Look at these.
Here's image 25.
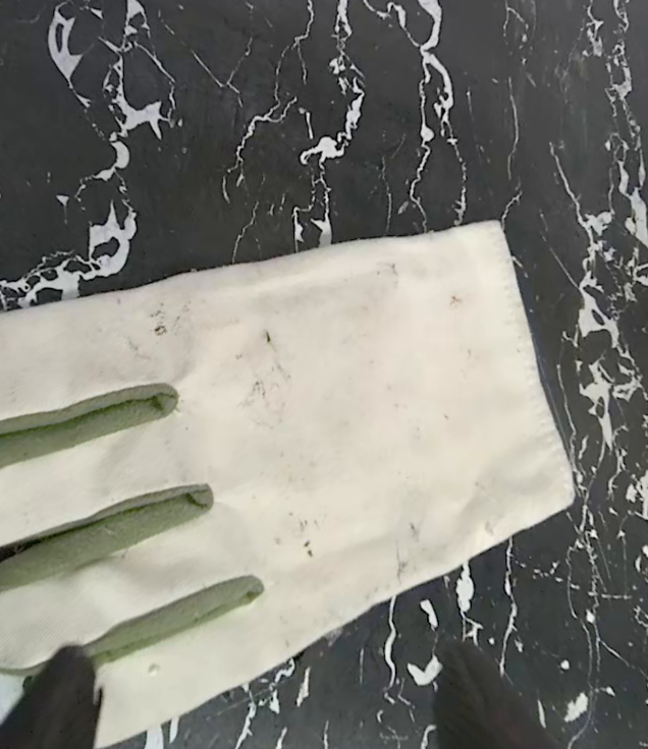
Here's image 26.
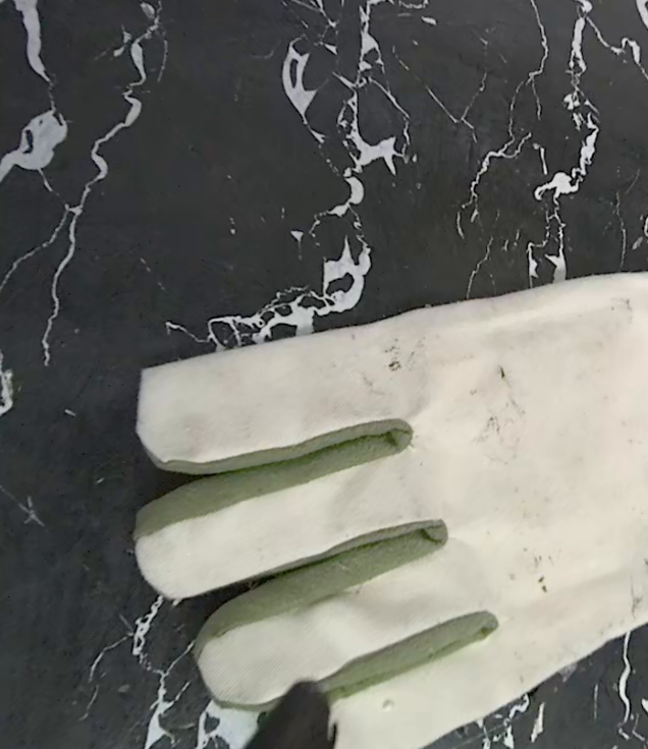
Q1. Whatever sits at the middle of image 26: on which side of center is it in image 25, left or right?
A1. Left

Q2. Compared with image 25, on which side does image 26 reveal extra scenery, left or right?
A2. Left

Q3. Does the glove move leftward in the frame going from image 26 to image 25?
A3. Yes

